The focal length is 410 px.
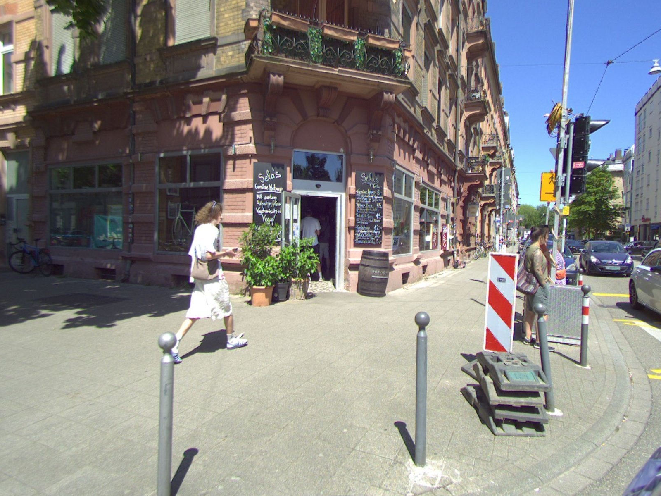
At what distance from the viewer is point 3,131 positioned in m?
12.4

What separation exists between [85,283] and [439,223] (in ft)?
39.8

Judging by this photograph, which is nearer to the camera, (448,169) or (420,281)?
(420,281)

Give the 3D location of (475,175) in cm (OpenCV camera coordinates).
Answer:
(728, -349, 2028)

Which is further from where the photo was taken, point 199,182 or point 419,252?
point 419,252

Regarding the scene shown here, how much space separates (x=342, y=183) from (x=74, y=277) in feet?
24.3

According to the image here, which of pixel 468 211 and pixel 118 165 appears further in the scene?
pixel 468 211

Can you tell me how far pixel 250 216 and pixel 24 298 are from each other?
4.59 m

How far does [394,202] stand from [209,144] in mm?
5569

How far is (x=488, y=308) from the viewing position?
8.21 metres

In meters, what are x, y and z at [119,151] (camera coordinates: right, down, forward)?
(-5.05, -2.24, 9.98)

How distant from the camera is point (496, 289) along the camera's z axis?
4037mm

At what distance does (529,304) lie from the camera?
522 centimetres

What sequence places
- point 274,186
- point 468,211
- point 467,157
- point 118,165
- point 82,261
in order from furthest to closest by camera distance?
1. point 468,211
2. point 467,157
3. point 82,261
4. point 118,165
5. point 274,186

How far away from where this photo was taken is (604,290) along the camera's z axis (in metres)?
12.3

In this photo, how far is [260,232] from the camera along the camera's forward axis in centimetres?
773

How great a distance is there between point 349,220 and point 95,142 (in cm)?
687

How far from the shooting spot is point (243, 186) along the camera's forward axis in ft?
27.5

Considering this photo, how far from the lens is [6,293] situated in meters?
8.71

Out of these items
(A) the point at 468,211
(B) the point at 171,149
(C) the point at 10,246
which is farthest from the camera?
(A) the point at 468,211

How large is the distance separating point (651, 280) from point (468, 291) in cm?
385

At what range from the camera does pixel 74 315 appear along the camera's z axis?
6.73m

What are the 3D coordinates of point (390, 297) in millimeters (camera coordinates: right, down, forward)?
(1309, 1029, 8848)
